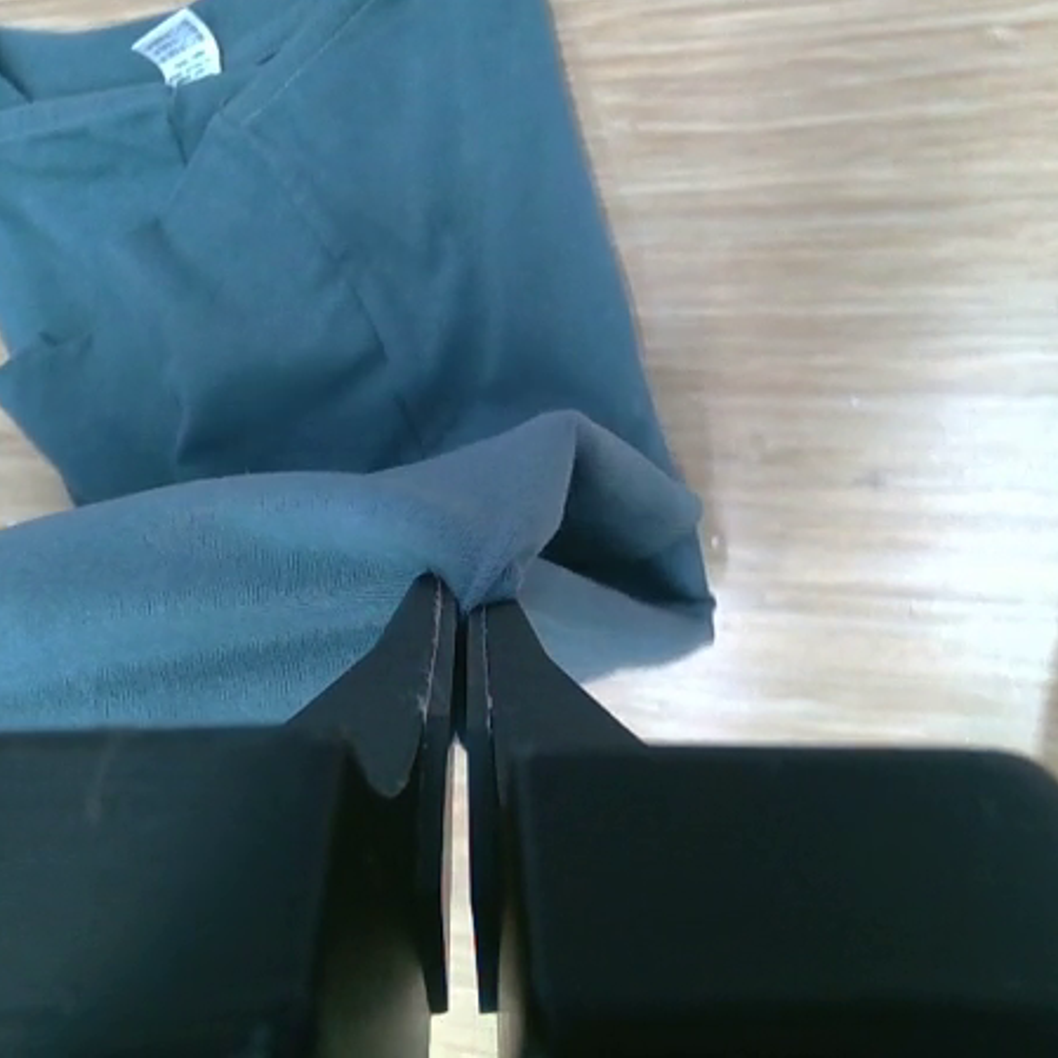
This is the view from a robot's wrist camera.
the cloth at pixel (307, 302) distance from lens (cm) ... 30.9
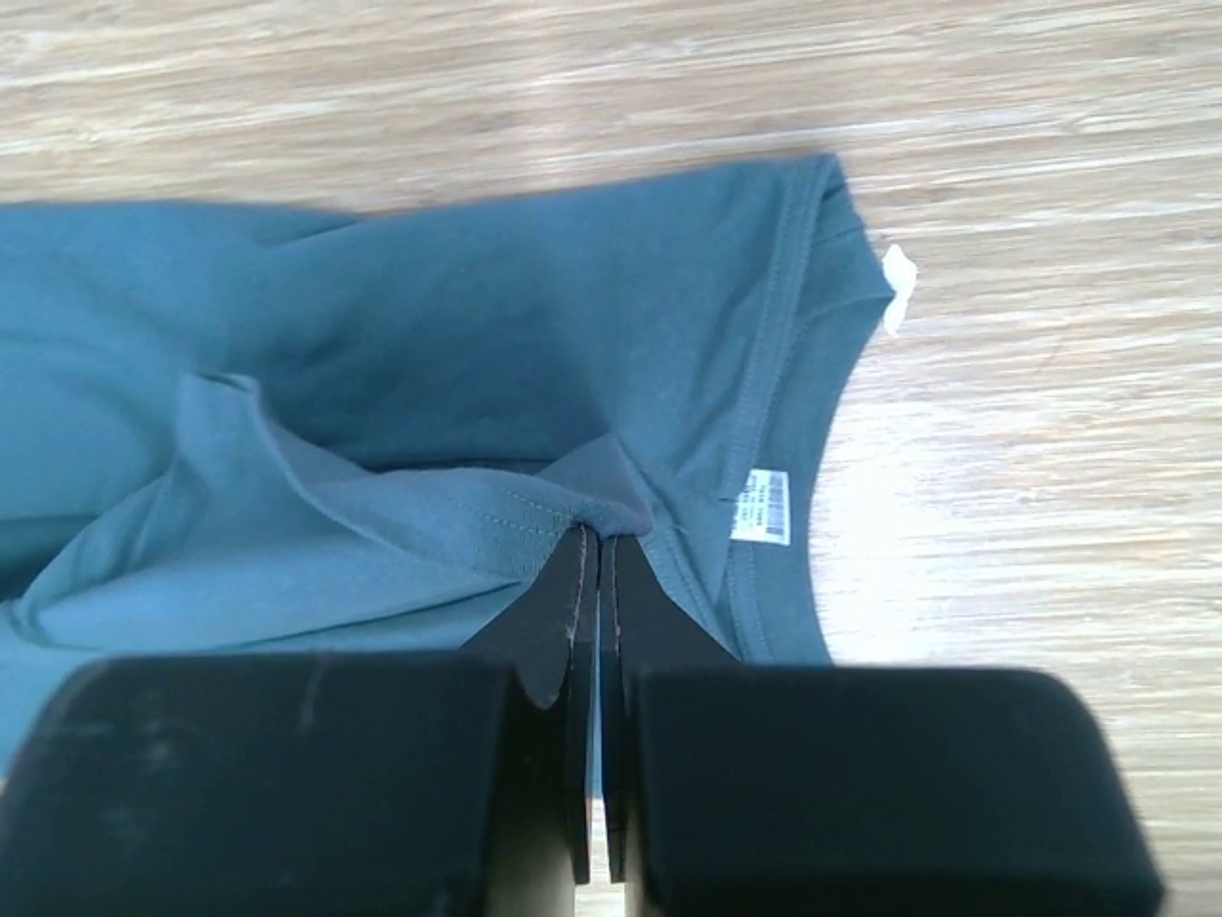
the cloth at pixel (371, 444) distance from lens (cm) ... 28.3
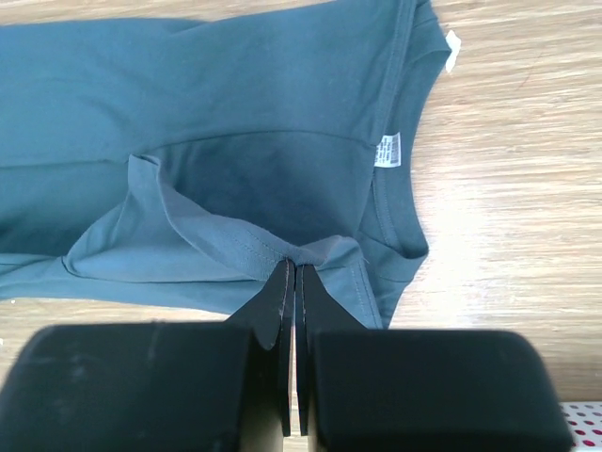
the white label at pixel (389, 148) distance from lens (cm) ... 29.2
